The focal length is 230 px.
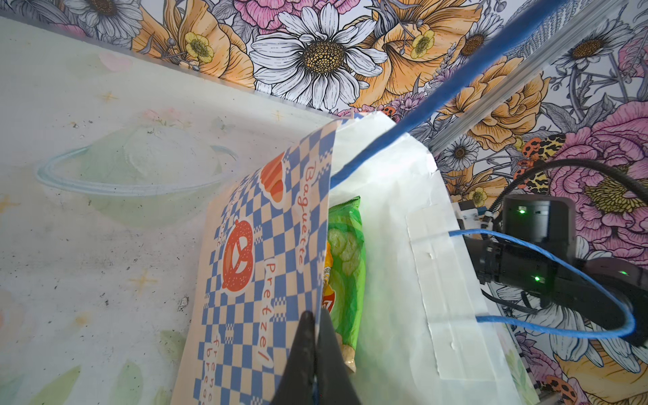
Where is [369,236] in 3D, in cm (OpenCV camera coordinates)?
(7.1, 5.0, 29.9)

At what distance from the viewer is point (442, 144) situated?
0.879 m

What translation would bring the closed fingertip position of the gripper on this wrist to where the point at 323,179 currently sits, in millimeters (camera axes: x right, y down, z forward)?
(4, -57, 7)

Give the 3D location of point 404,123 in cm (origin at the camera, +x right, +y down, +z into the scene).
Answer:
(3.9, -3.0, 10.0)

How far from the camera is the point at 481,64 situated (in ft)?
0.236

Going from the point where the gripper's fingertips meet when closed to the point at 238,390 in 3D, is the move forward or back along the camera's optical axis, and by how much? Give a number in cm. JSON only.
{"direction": "forward", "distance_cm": 3.1}

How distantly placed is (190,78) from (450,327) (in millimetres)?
624

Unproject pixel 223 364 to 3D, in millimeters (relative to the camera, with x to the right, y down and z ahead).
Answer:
(-58, 100, 144)

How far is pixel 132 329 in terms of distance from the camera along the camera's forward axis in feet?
0.916

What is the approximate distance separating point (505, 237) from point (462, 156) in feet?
1.978

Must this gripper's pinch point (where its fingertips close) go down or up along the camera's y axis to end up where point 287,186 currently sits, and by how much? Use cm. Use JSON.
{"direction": "up", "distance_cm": 5.5}

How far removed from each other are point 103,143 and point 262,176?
1.247 feet

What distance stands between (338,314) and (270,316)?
0.569 ft

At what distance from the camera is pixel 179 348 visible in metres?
0.289

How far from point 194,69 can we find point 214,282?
0.555m

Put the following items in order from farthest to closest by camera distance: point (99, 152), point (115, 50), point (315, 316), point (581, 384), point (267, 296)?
point (581, 384) → point (115, 50) → point (99, 152) → point (267, 296) → point (315, 316)

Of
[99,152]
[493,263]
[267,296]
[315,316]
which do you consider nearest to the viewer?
[315,316]

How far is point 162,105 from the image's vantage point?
1.474 feet

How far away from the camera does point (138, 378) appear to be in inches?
10.32

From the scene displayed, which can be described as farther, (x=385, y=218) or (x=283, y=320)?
(x=385, y=218)

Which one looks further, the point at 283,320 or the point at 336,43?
the point at 336,43

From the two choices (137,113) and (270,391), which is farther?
(137,113)

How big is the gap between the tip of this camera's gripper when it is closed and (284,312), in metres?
0.018

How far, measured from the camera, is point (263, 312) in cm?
12.1

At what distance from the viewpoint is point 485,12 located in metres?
0.538

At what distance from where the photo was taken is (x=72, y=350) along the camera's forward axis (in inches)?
9.87

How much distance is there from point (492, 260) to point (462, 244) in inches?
5.96
